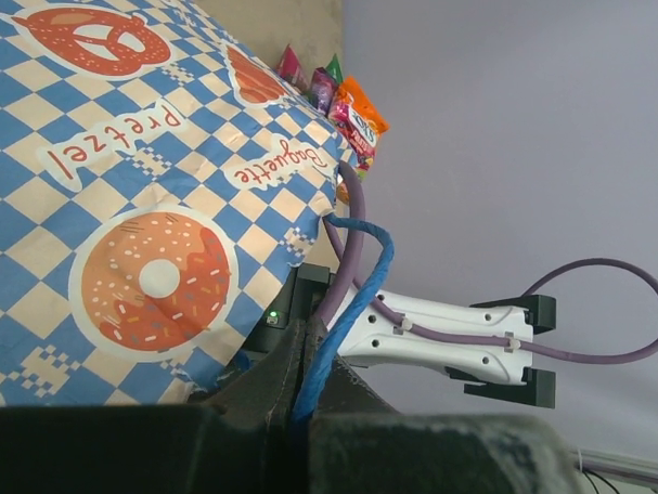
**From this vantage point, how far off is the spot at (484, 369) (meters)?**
about 0.331 meters

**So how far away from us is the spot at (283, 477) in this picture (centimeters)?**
about 6.2 centimeters

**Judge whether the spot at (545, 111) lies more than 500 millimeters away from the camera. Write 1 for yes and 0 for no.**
1

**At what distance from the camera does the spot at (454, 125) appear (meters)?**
about 0.837 meters

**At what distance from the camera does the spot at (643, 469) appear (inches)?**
about 26.9 inches

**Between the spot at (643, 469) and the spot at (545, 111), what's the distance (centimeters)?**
about 63.4 centimeters

